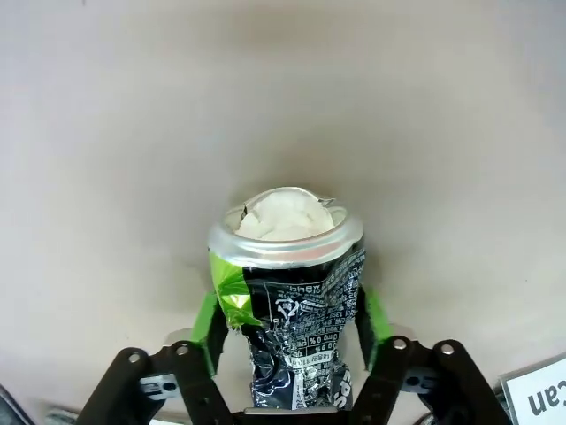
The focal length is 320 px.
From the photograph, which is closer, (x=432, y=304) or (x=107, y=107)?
(x=107, y=107)

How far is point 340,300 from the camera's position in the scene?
11.1 cm

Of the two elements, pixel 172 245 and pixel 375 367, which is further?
pixel 172 245

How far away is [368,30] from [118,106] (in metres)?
0.111

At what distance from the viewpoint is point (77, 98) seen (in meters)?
0.117

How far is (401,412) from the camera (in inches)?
8.31

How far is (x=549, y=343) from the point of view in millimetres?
202

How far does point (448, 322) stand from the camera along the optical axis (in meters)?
0.175

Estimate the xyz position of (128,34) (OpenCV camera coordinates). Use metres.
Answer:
(-0.066, -0.078, 0.109)

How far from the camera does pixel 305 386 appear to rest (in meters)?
0.124

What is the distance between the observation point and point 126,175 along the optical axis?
0.132 metres

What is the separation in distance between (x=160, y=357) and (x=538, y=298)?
242 millimetres

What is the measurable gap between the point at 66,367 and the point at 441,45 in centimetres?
30.1

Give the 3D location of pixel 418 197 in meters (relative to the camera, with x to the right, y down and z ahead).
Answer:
(0.064, -0.011, 0.143)

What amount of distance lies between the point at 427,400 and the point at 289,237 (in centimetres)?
8.1

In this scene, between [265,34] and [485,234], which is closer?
[265,34]

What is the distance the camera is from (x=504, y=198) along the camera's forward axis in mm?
146

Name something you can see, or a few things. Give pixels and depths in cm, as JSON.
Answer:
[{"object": "black crushed can", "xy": [287, 302], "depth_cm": 10.3}]
